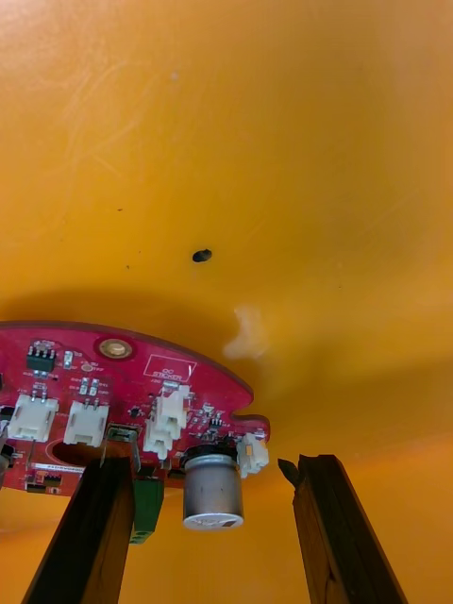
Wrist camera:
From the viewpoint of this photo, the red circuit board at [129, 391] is 8.1 cm away.
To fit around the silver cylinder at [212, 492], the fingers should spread 1.5 cm.
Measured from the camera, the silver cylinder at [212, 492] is 9.3 cm away.
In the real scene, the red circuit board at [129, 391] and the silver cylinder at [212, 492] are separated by 3.6 cm, point to point.
